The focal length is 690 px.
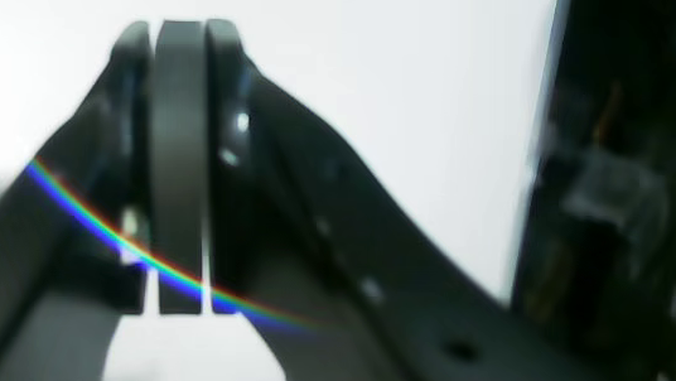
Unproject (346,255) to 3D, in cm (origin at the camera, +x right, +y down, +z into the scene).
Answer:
(0.1, 0.6, 7.3)

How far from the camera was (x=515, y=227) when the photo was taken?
472 mm

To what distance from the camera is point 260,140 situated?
0.093 m

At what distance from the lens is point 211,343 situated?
13.79 inches

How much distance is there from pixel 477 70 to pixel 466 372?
42.1 cm

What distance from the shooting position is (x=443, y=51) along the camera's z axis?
44.6 centimetres

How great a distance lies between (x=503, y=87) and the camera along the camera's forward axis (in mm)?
475

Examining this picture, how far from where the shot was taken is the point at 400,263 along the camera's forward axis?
7.2 centimetres

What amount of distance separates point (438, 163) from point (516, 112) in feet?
0.266

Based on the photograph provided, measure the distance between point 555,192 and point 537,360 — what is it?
44.5 centimetres

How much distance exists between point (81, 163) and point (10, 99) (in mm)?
252

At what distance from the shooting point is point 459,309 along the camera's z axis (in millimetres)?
67

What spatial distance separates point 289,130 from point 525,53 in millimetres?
428

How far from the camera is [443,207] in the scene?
0.435 metres

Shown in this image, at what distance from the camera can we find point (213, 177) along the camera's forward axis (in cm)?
9.5

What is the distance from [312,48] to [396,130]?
0.072 metres

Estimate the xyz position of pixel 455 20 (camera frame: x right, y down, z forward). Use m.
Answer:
(0.075, -0.111, 0.454)

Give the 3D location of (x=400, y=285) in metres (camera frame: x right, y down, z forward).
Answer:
(0.006, 0.009, 0.069)
